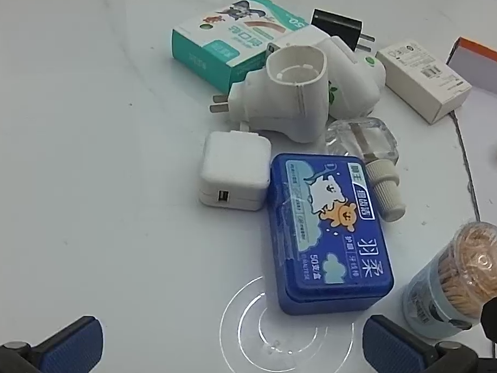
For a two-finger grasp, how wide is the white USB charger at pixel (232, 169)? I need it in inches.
About 1.5 in
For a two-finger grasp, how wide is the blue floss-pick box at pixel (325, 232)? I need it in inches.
About 2.4 in
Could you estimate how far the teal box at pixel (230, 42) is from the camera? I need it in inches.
About 10.9 in
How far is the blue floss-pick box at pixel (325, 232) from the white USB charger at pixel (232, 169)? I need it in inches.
About 2.4 in
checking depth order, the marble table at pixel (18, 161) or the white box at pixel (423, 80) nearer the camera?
The marble table
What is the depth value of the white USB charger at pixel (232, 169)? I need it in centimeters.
About 22.3 cm
